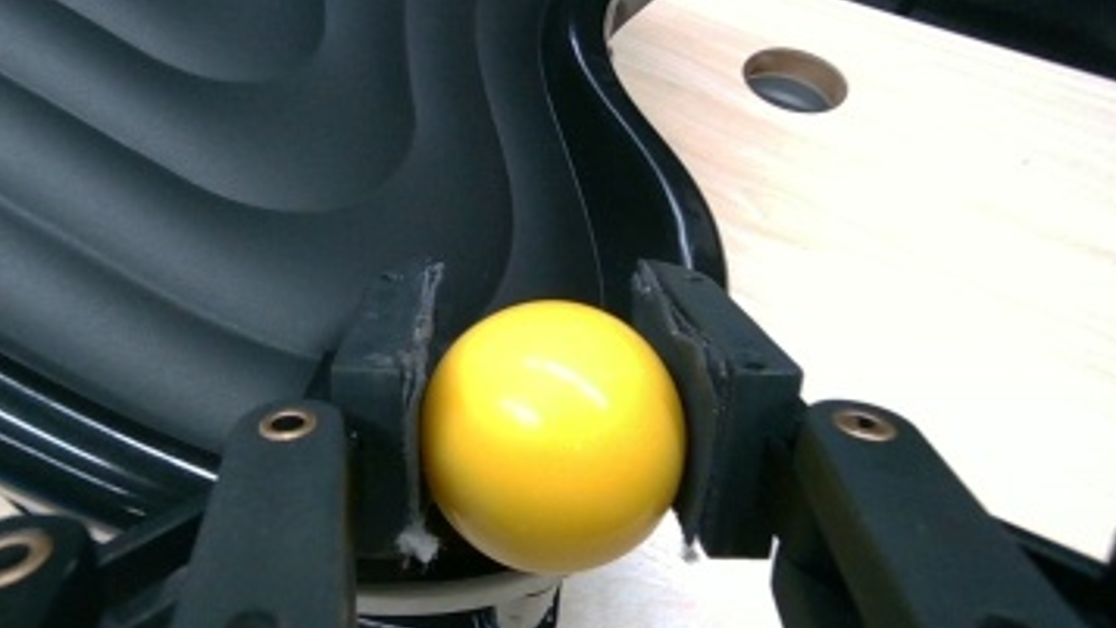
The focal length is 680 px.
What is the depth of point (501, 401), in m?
0.074
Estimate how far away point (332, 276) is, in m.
0.106
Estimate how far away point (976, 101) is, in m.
0.324
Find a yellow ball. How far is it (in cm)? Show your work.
Position in the image: (551, 429)
Edges: (554, 301), (554, 573)
Size in pixels = 573 - 301 = 272 px
Physical size ≈ 3.0 cm
Depth = focal length × physical size / size in pixels = 680 × 3.0 / 272 = 7.5 cm
